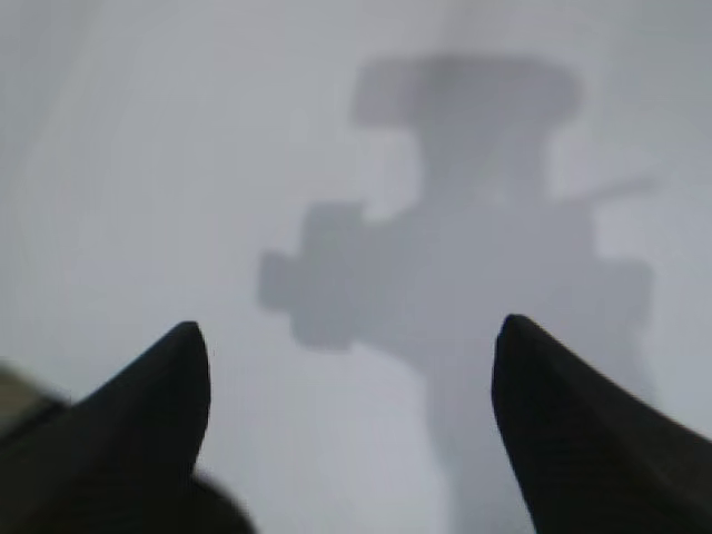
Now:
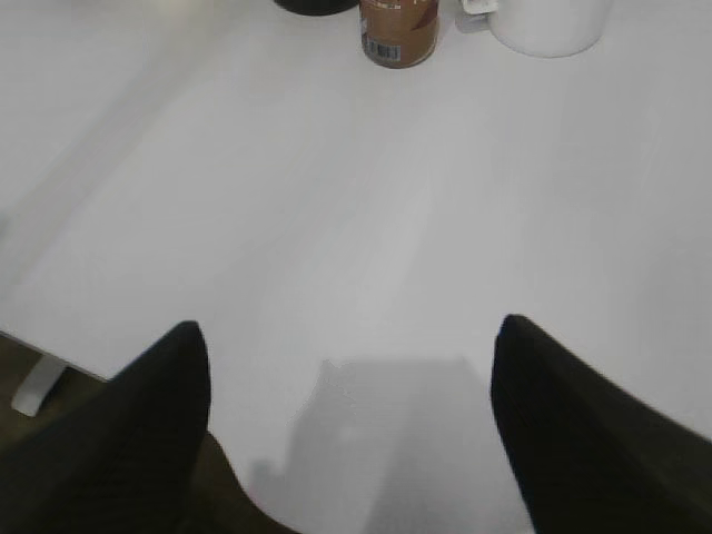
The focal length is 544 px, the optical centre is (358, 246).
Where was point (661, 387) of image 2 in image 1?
out of view
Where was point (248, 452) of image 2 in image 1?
out of view
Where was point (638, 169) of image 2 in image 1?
out of view
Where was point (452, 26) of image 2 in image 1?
out of view
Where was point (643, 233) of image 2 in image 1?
out of view
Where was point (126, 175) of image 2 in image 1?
out of view
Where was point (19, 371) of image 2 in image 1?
out of view
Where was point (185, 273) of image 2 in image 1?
out of view
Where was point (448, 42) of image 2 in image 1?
out of view
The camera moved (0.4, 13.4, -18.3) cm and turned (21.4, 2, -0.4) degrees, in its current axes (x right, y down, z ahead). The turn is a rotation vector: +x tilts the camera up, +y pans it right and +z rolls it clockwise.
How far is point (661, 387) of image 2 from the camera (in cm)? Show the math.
Same point in image 1: out of view, so can't triangulate
Depth by eye ≈ 25.8 cm
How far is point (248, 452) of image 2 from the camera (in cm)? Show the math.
Same point in image 1: out of view, so can't triangulate
Depth by eye ≈ 25.1 cm
